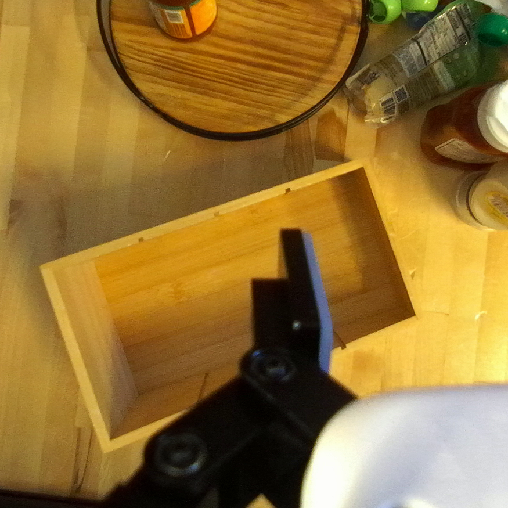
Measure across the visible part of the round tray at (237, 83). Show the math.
Physical span ≈ 24.3 cm
Edges: (97, 12), (365, 12)
Span in the image = 365 − 97 = 268 px
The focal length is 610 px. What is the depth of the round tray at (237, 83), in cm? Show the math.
Distance from the camera = focal length × physical span / span in the image = 610 × 24.3 / 268 = 55.3 cm
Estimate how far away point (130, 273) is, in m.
0.56
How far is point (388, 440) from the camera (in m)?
0.07
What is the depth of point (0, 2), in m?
0.58
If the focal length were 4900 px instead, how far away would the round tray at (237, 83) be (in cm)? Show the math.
Distance from the camera = focal length × physical span / span in the image = 4900 × 24.3 / 268 = 444.3 cm
